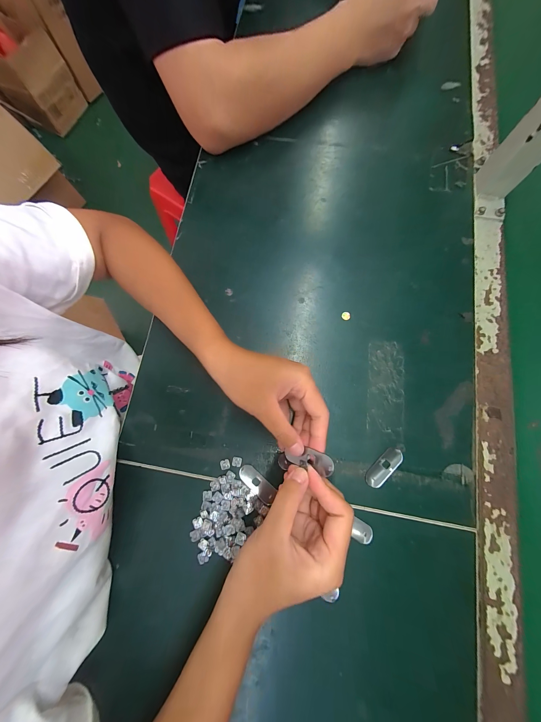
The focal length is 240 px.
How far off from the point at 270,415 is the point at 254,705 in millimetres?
274

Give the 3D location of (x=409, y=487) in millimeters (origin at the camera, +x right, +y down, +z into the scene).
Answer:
(151, 137, 256)

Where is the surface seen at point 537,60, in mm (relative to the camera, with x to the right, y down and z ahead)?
(764, -859, 676)

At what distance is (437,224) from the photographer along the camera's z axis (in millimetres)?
322

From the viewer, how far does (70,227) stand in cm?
24.6

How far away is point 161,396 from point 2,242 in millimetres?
192

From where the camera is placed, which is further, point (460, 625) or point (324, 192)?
point (324, 192)

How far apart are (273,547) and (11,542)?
0.182 metres

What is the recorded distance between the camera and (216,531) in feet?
0.818

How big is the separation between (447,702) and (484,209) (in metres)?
0.548

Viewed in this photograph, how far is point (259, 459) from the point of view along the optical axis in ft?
0.873

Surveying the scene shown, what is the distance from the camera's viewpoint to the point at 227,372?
0.699 feet

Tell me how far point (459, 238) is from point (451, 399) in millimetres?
220

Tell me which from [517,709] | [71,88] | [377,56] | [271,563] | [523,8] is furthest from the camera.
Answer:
[71,88]

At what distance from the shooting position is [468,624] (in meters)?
0.228

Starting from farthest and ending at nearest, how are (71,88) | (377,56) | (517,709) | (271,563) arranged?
(71,88)
(377,56)
(517,709)
(271,563)

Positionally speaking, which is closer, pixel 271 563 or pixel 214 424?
pixel 271 563

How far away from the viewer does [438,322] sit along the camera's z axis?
11.62 inches

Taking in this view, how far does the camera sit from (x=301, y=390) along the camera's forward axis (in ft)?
0.673

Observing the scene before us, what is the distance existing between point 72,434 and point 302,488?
0.225 m

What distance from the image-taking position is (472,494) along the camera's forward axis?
0.253 m

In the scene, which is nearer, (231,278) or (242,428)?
(242,428)

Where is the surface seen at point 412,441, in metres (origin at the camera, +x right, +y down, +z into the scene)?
(0.159, 0.090, 0.265)
